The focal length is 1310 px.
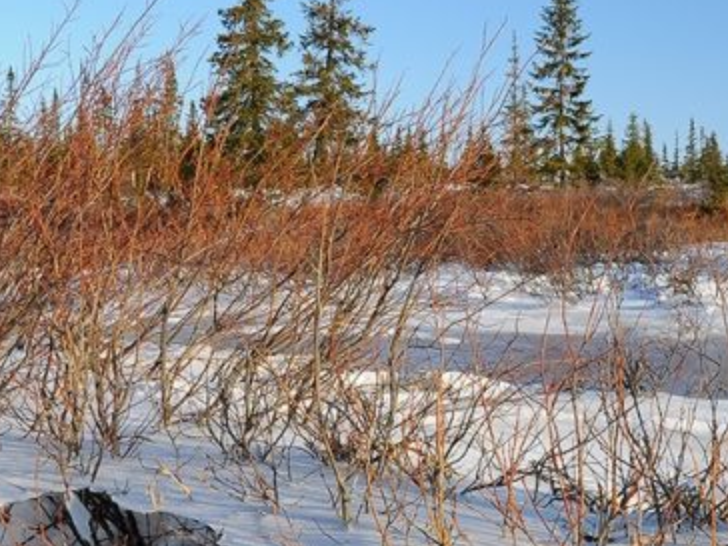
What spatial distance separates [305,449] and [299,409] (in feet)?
0.92

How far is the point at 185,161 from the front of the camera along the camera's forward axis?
604 cm

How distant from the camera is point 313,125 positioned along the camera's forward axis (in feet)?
18.3

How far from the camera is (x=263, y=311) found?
17.4ft

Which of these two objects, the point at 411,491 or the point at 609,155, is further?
the point at 609,155

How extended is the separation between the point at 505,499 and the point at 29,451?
1.83 m

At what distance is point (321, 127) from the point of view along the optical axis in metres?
5.47

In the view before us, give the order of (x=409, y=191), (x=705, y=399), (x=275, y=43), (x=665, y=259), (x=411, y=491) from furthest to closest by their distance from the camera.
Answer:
(x=275, y=43), (x=665, y=259), (x=705, y=399), (x=409, y=191), (x=411, y=491)

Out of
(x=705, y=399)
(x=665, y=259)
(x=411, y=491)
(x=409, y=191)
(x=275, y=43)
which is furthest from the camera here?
(x=275, y=43)

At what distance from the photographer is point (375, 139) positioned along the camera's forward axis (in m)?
5.13

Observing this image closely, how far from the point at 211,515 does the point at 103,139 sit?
83.8 inches

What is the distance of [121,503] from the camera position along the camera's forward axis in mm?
4168

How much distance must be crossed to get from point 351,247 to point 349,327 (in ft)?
1.18

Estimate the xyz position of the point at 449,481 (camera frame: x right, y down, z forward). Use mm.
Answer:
(267, 658, 4120)

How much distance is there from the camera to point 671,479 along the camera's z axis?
3.94 m

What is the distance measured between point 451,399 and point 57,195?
68.8 inches

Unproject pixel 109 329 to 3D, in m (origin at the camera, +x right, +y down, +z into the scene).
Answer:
(-0.94, 0.22, 5.07)

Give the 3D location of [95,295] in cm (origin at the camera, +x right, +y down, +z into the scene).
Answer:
(-95, 9, 491)

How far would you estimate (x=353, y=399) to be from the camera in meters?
4.29

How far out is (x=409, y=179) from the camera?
16.2ft

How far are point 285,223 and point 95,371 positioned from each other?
0.93m

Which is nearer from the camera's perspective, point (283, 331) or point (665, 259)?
point (283, 331)

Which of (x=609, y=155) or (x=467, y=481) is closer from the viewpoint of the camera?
(x=467, y=481)
